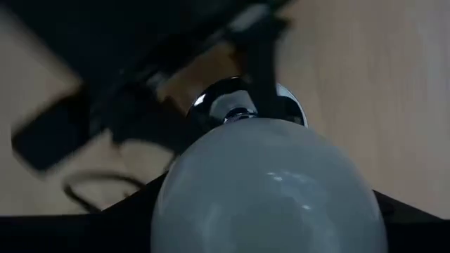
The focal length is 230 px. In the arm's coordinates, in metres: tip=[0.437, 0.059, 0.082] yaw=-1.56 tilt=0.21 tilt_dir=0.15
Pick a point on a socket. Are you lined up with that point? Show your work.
Socket: at (242, 105)
Where the gripper would land: (249, 166)
Gap right in the picture ≈ -0.002 m
Gap up in the picture ≈ 0.026 m
Picture right, in the arm's axes = (cos(yaw), sin(yaw)) = (cos(-1.56), sin(-1.56)) = (0.011, -1.000)
Picture up, in the arm's axes = (-sin(yaw), cos(yaw)) = (1.000, 0.011)
Move = gap right × picture right + gap up × picture up = -0.002 × (0.011, -1.000) + 0.026 × (1.000, 0.011) = (0.026, 0.002) m
Target = tip + move = (0.437, 0.059) + (0.026, 0.002) = (0.463, 0.061) m
Length of the move = √(0.026² + 0.002²) = 0.026 m
Lined up (within 0.02 m)? 0.026 ≥ 0.02, so no
